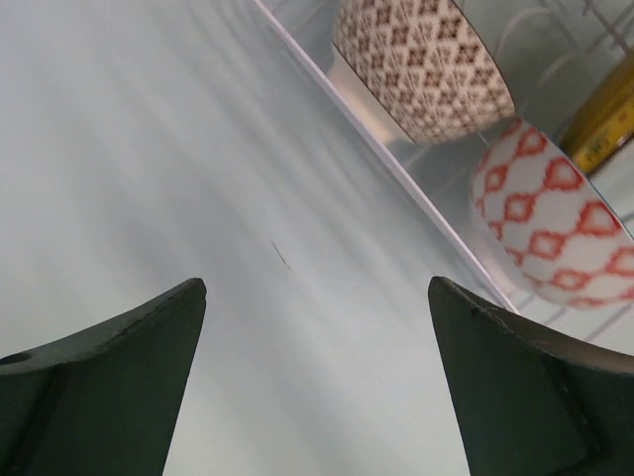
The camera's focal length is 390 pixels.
Measure how much further back the surface at (539, 190) is relative to the surface at (585, 367). (Unit: mm)
110 millimeters.
I'd like to know which is nearer the camera: the red-patterned bowl at (555, 219) or the surface at (588, 39).
The red-patterned bowl at (555, 219).
Which has the larger depth value, the surface at (2, 230) or the brown-patterned bowl at (427, 65)?
The surface at (2, 230).
Tell me how far into the scene the surface at (580, 401) sits, measured from the camera. (Unit: mm)
62 millimeters.
what is distance of the surface at (548, 18) to the camera
(Unit: mm)
279 millimeters.
Find the distance between the surface at (424, 192) and the camera. (Unit: mm)
292 millimeters.
How far are the surface at (588, 39) and the brown-patterned bowl at (427, 65) from each other (mm)?
207 millimeters.
How far off is the surface at (2, 230) from the red-patterned bowl at (555, 219) (mm)?
378 millimeters.
